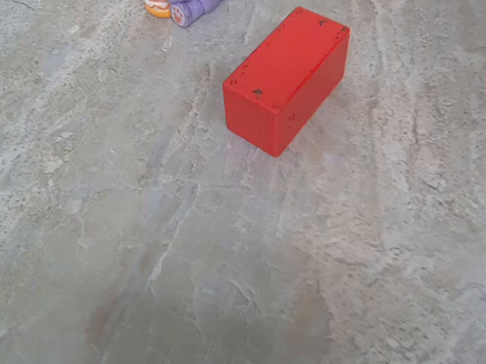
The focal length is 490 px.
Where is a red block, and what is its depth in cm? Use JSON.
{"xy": [289, 73], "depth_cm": 19.9}
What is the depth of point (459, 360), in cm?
15.5
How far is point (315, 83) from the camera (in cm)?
20.5
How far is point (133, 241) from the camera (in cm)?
19.1
